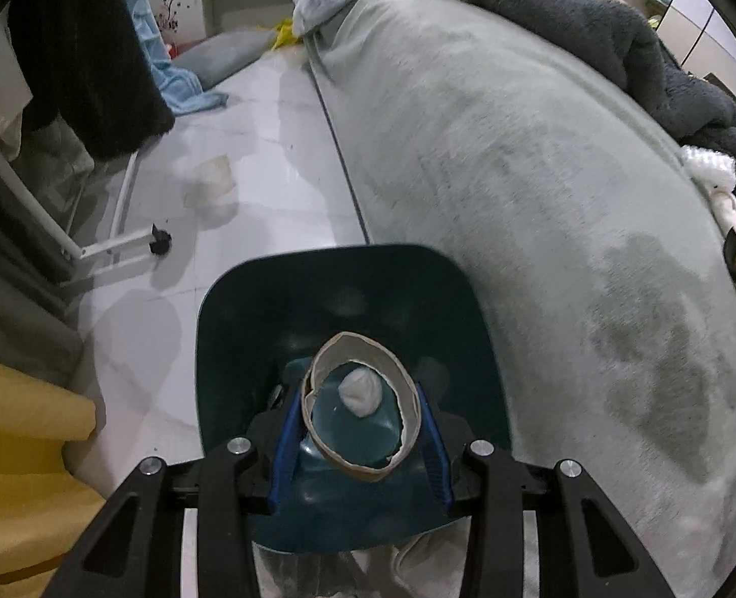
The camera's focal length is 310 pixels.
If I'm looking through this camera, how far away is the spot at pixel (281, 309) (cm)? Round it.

30 centimeters

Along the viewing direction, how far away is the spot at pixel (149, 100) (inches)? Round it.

9 inches

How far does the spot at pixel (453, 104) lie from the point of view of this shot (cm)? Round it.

23 centimeters

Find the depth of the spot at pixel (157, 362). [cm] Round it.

44 centimeters

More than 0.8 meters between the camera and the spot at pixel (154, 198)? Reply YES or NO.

NO

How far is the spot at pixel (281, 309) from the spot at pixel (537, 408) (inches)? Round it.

10 inches

